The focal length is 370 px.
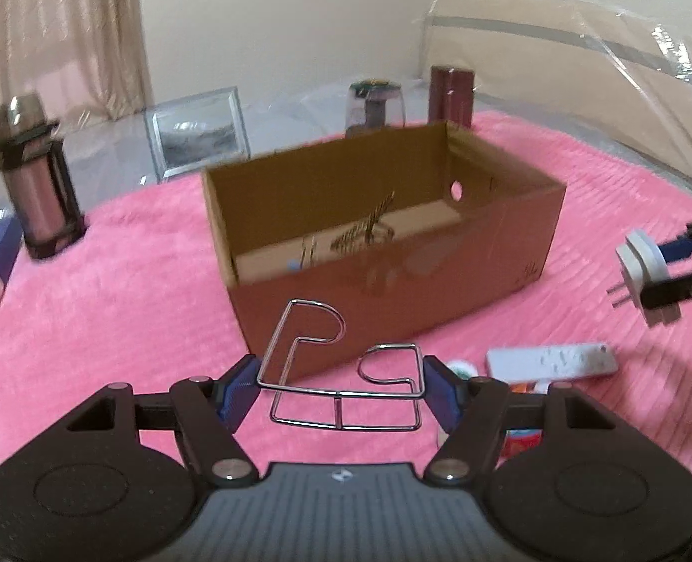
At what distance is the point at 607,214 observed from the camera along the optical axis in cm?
54.7

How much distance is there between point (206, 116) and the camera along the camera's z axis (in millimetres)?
722

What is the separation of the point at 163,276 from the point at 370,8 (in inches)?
56.96

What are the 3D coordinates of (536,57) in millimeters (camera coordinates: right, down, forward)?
(718, -832, 1079)

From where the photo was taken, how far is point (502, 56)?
3.929 feet

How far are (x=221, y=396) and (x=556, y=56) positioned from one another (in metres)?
1.467

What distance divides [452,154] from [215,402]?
0.468m

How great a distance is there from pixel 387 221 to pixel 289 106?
859 mm

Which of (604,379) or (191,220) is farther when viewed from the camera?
(191,220)

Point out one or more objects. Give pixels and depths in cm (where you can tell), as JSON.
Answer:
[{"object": "cardboard box", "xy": [401, 275], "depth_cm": 28.8}, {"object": "wire rack", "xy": [344, 394]}]

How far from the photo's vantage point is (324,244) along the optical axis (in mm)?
476

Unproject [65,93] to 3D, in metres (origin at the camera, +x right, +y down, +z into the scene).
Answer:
(-1.426, -0.943, 1.309)

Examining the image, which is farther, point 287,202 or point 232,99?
point 232,99

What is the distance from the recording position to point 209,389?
0.351 ft

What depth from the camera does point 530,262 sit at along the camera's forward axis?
370 millimetres

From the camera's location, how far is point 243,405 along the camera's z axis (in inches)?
4.84

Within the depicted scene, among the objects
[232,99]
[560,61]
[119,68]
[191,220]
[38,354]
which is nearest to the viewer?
[38,354]

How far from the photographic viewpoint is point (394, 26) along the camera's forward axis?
1364 mm
